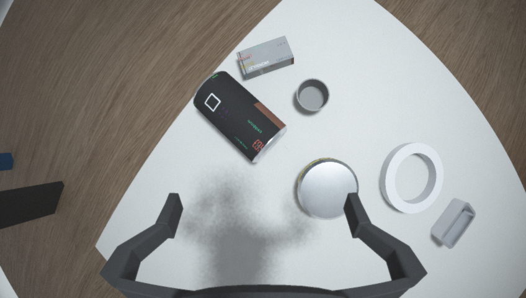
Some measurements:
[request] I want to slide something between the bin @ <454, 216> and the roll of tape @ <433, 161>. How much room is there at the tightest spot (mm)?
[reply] 49
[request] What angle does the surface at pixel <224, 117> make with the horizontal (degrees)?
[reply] 21
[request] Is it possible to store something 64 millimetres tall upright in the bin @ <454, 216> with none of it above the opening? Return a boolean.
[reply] False
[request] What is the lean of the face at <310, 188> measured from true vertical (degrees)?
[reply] 90
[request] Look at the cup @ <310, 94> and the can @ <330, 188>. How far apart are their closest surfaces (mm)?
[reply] 65
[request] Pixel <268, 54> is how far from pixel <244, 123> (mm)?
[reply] 111
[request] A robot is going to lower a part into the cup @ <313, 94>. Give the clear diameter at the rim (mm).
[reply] 41
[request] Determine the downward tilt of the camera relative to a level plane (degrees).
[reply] 82
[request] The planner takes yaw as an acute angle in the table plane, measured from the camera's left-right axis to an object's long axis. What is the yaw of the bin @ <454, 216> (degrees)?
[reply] 50
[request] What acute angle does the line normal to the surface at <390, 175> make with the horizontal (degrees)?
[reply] 90
